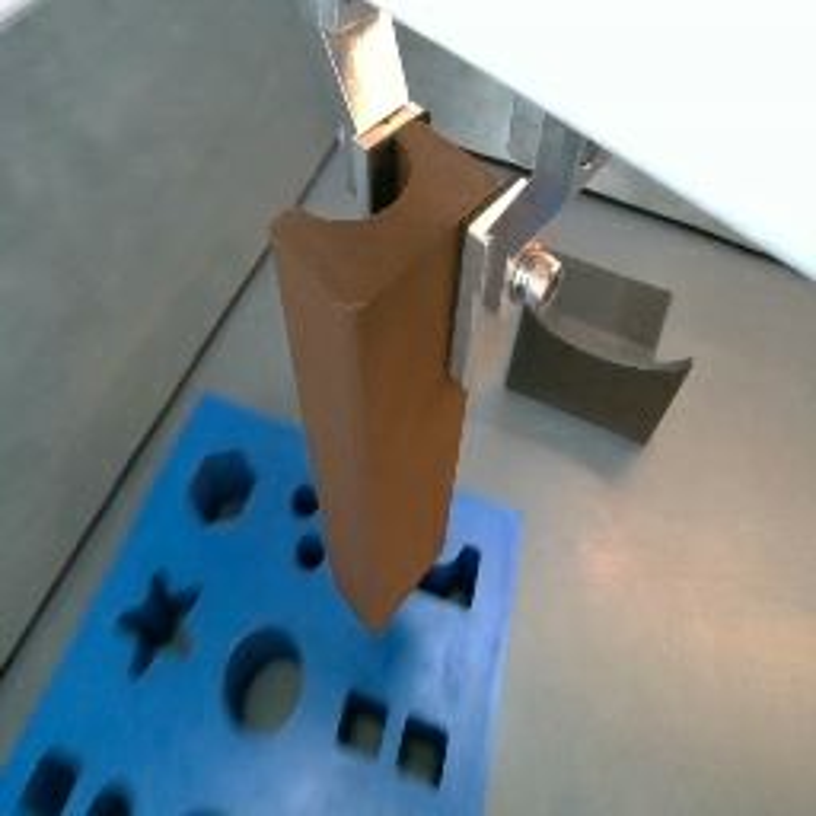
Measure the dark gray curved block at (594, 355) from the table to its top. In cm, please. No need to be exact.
6 centimeters

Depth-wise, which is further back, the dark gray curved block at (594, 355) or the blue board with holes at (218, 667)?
the dark gray curved block

